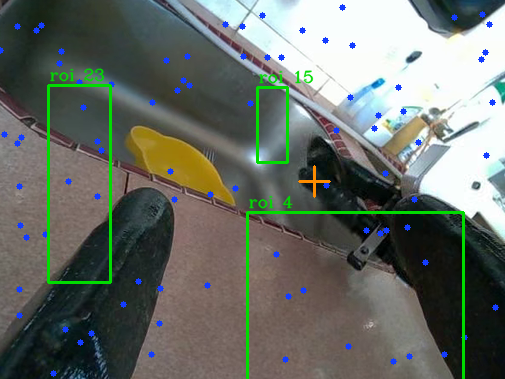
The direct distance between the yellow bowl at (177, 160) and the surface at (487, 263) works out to 37 centimetres.
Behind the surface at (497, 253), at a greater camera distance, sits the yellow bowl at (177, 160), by 34 centimetres.
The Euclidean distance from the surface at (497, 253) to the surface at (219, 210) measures 15 centimetres.
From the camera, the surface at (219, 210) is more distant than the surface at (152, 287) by 13 centimetres.
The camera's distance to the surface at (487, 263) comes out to 7 centimetres.
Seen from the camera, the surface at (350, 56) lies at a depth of 60 centimetres.
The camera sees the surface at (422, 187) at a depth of 18 centimetres.
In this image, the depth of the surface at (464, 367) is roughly 7 centimetres.
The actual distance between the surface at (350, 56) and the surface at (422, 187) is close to 48 centimetres.
